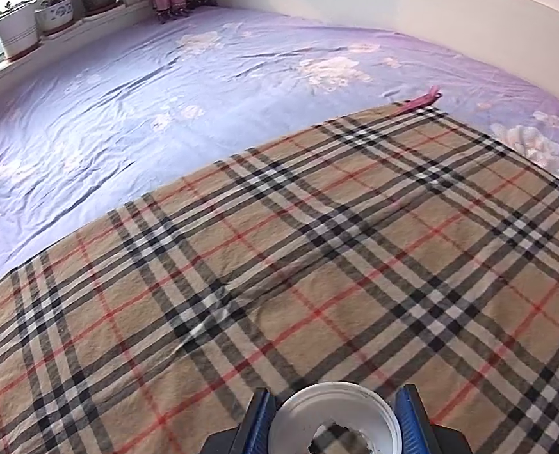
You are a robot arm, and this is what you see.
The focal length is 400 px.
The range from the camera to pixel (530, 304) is 19.4 centimeters.
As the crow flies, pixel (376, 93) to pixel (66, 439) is 97.2 centimeters.
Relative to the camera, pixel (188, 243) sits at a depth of 26.7 centimeters.
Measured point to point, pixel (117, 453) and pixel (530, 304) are 24.4 centimeters apart.
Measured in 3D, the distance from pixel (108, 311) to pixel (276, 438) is 16.7 centimeters.
